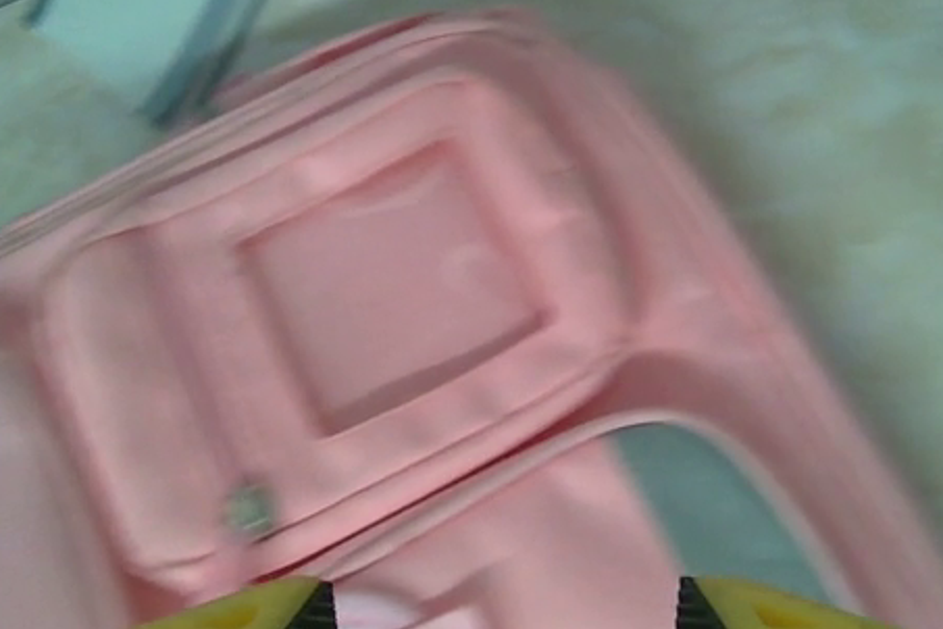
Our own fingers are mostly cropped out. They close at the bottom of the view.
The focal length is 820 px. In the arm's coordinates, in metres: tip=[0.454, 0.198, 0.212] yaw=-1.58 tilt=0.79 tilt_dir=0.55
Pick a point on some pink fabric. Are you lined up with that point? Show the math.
Pink fabric: pixel (434, 263)
Spot straight below the gripper: (739, 537)
Offset right in the picture ≈ -0.086 m
Offset up in the picture ≈ 0.078 m
Picture right, in the arm's axes = (cos(yaw), sin(yaw)) = (cos(-1.58), sin(-1.58)) = (-0.009, -1.000)
Picture up, in the arm's axes = (-sin(yaw), cos(yaw)) = (1.000, -0.009)
Move = offset right * picture right + offset up * picture up = -0.086 * (-0.009, -1.000) + 0.078 * (1.000, -0.009) = (0.079, 0.085) m
New position = tip + move = (0.454, 0.198) + (0.079, 0.085) = (0.533, 0.283) m
Length of the move = sqrt(0.079^2 + 0.085^2) = 0.116 m
Lined up (within 0.02 m)? 0.116 >= 0.02, so no
